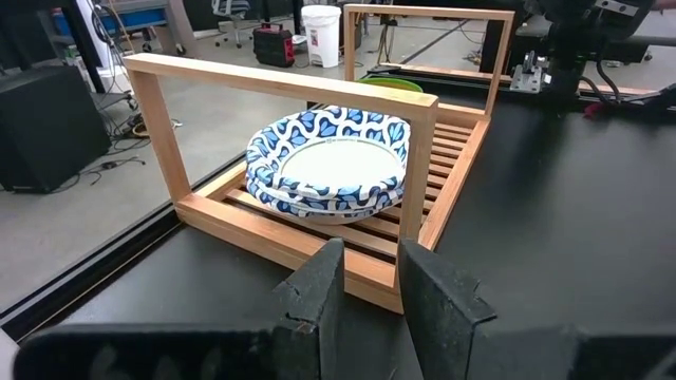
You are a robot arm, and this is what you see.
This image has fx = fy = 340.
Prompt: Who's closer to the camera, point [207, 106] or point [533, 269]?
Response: Point [533, 269]

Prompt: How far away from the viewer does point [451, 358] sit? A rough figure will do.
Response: 7 centimetres

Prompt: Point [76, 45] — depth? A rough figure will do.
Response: 304 centimetres

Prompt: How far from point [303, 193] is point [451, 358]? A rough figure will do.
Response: 23 centimetres

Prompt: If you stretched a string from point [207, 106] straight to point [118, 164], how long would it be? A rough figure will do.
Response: 110 centimetres

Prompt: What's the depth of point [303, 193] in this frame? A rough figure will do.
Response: 29 centimetres

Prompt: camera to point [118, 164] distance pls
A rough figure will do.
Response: 225 centimetres

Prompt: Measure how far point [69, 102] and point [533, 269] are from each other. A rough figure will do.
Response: 261 centimetres

